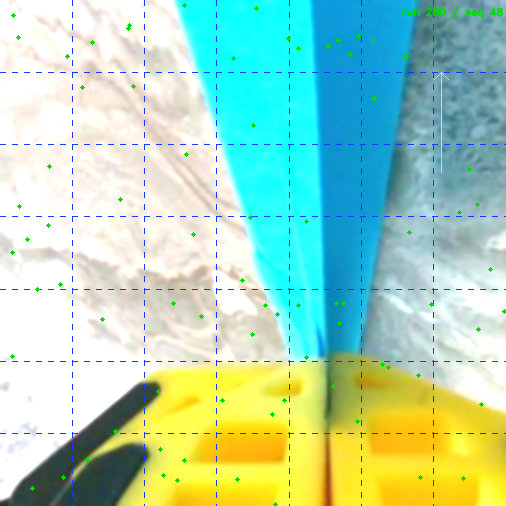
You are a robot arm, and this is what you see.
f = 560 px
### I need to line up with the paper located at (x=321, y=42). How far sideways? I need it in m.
left by 0.001

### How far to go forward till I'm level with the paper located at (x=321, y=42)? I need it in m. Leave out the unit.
0.035

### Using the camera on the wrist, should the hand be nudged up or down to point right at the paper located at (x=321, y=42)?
up

